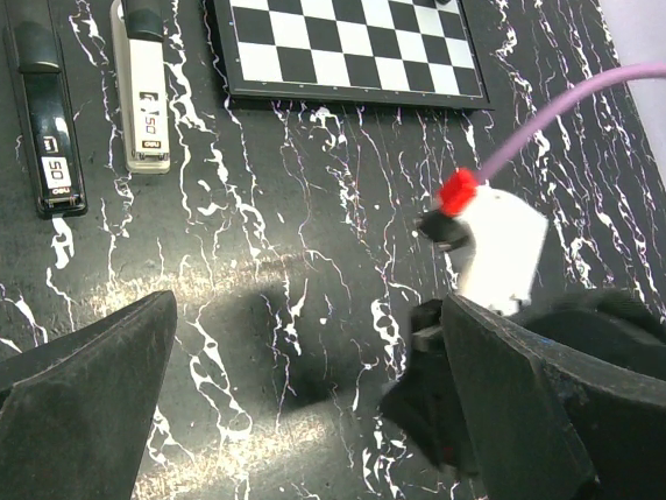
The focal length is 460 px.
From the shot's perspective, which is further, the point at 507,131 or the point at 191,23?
the point at 507,131

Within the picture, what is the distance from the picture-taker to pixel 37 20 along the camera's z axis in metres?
0.28

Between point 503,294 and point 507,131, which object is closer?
point 503,294

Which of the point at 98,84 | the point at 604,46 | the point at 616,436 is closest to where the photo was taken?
the point at 616,436

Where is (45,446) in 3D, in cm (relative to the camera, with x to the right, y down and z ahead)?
(-5.0, 3.4, 7.6)

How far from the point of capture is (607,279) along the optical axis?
0.59 meters

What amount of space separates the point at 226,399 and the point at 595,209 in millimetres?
537

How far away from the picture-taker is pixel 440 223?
225mm

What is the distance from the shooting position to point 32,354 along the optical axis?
8.9cm

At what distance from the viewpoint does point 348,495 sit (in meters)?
0.37

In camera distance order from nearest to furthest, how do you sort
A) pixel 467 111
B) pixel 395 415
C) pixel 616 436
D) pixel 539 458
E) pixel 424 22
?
pixel 616 436
pixel 539 458
pixel 395 415
pixel 424 22
pixel 467 111

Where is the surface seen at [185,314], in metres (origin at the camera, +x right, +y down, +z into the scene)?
(-0.111, 0.048, 0.338)

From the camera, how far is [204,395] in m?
0.33

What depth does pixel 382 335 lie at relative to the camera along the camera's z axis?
416 millimetres

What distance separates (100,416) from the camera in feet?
0.31

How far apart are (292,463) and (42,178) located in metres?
0.27

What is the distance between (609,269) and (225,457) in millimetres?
529

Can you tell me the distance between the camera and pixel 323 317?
0.39 metres

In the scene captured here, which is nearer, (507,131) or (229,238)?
(229,238)

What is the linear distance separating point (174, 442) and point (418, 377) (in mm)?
178

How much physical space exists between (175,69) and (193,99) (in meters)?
0.03

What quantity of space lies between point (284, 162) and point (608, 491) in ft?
1.20

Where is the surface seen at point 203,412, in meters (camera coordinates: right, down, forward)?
(-0.095, 0.118, 0.328)
